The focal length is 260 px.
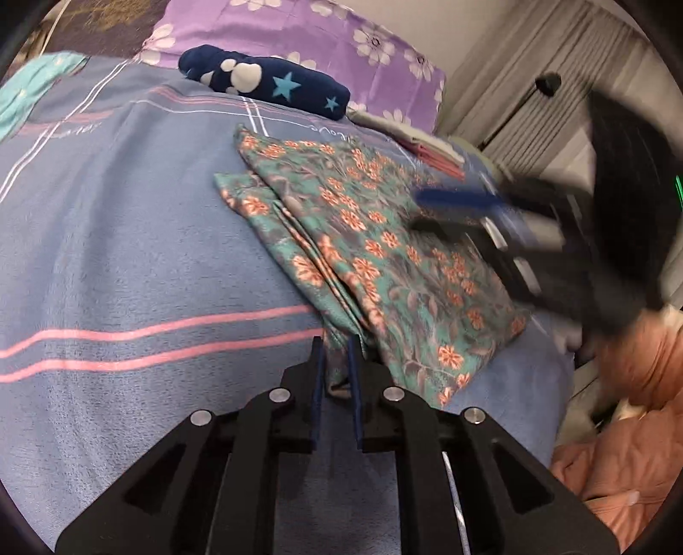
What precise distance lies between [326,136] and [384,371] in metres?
0.343

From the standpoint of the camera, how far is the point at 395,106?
3.559 feet

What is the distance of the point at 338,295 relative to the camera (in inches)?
5.36

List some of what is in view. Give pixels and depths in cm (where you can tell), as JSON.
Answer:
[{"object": "floral cloth", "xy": [384, 265], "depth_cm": 16.5}, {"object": "purple pillow", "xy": [341, 38]}]

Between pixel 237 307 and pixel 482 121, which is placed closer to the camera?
pixel 237 307

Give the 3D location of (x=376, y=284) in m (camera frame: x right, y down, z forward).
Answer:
(0.021, 0.003, 0.147)

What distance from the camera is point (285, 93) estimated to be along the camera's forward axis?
15.20 inches

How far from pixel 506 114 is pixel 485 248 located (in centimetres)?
173.7

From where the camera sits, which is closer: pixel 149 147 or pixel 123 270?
pixel 123 270

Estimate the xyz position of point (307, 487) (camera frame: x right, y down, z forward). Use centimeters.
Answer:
(-1.3, 8.6, 8.3)

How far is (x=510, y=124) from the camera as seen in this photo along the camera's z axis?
112.1cm

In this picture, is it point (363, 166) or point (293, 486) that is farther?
point (363, 166)

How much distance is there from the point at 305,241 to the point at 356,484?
129mm

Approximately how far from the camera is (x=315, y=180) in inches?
7.66

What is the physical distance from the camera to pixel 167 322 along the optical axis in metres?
0.102

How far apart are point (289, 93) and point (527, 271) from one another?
18.94 inches

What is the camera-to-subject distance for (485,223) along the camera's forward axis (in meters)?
0.103

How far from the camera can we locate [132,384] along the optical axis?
3.07 inches
